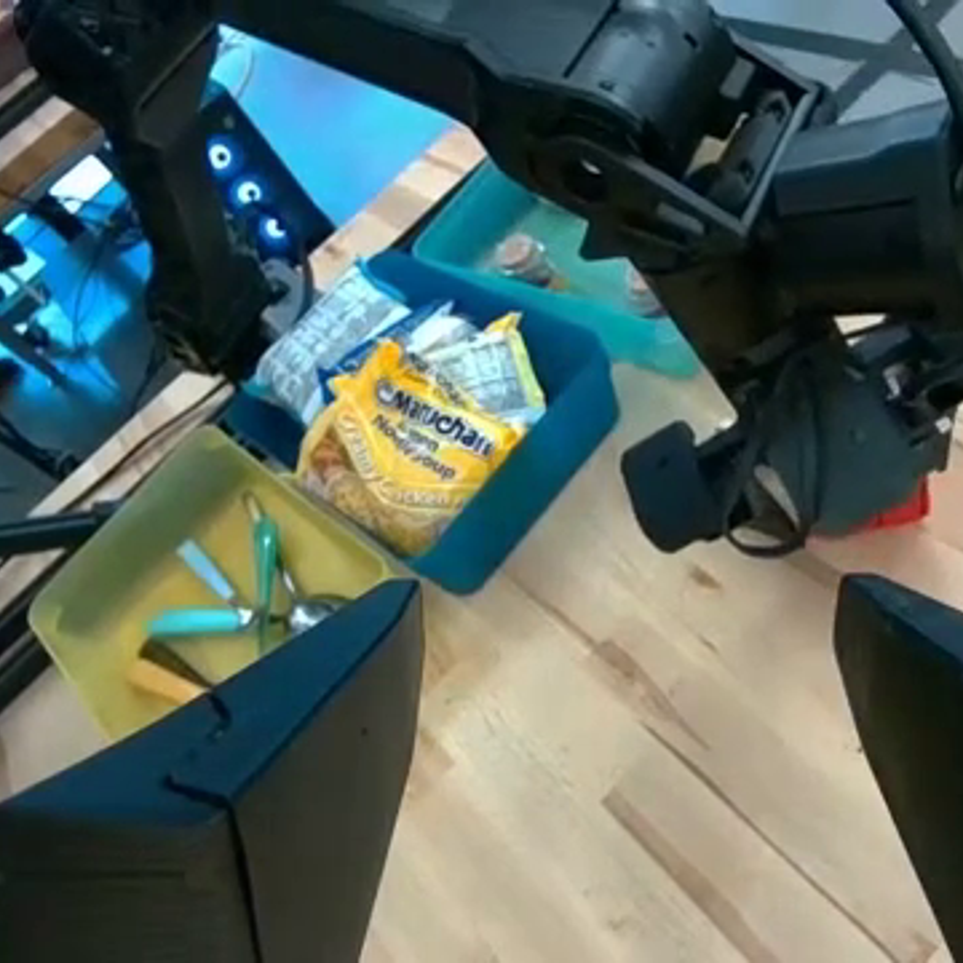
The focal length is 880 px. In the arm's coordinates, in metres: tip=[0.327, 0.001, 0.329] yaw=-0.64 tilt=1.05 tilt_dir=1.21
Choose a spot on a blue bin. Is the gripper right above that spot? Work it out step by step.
Blue bin: at (466, 557)
Where the gripper would land: (951, 957)
Error right in the picture ≈ -0.220 m
Error up in the picture ≈ 0.220 m
Picture right, in the arm's axes = (cos(yaw), sin(yaw)) = (cos(-0.64), sin(-0.64)) = (0.802, -0.597)
Picture up, in the arm's axes = (-sin(yaw), cos(yaw)) = (0.597, 0.802)
Move = error right × picture right + error up × picture up = -0.220 × (0.802, -0.597) + 0.220 × (0.597, 0.802) = (-0.045, 0.308) m
Target = tip + move = (0.327, 0.001) + (-0.045, 0.308) = (0.282, 0.309) m
Length of the move = √((-0.045)² + 0.308²) = 0.311 m
Lined up (within 0.02 m)? 0.311 ≥ 0.02, so no
